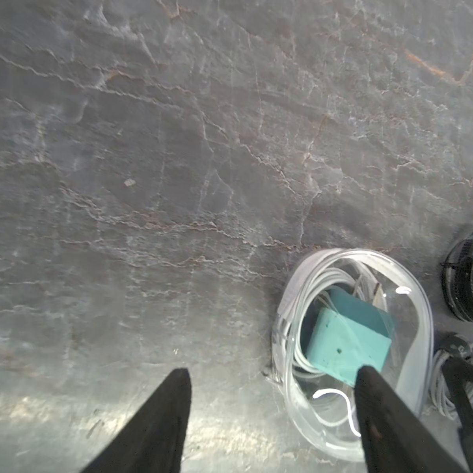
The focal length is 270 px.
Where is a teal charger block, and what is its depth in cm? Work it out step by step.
Position in the image: (346, 345)
Edges: (316, 323), (386, 358)
Apparent size = sqrt((386 - 316)**2 + (358 - 323)**2) = 78 px
Actual size ~ 4.4 cm
Distance from the camera = focal length * actual size / apparent size = 270 * 4.4 / 78 = 15.2 cm
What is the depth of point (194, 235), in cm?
15.3
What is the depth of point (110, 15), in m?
0.137
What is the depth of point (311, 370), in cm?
16.2
